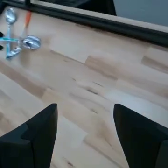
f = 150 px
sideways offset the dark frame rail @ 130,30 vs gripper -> From here, 11.7 cm right.
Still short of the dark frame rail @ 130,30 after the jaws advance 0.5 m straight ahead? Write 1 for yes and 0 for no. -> 0
